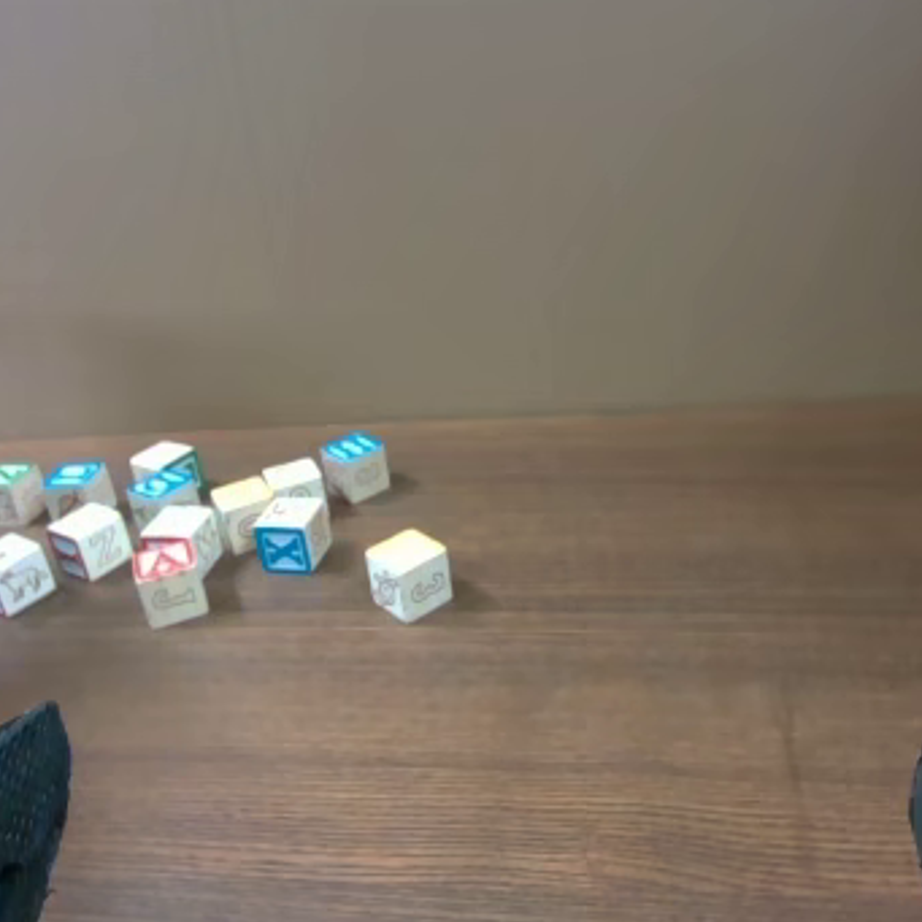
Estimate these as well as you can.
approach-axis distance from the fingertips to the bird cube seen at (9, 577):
0.309 meters
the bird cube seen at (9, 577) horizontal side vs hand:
left
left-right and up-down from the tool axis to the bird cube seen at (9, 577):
0.253 meters to the left, 0.183 meters down
